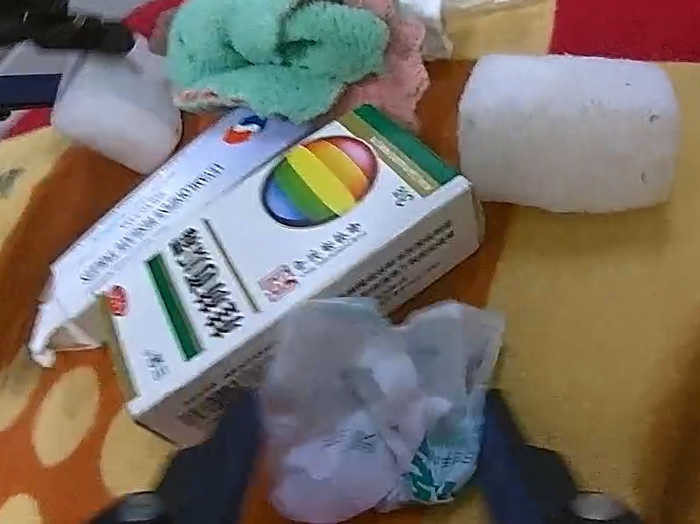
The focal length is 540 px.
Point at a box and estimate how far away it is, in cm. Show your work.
Location: (358, 212)
Endpoints: (119, 378), (440, 159)
Apparent span = √((440 - 119)² + (378 - 159)²) = 389 px
Physical span ≈ 10.1 cm
Depth = focal length × physical span / apparent span = 540 × 10.1 / 389 = 14.0 cm
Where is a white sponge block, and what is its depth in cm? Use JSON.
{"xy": [558, 133], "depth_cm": 12.3}
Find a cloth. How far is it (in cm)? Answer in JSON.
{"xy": [270, 42], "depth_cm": 16.5}
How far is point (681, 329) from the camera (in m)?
0.12
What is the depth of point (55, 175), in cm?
26.8
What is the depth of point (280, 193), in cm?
14.9
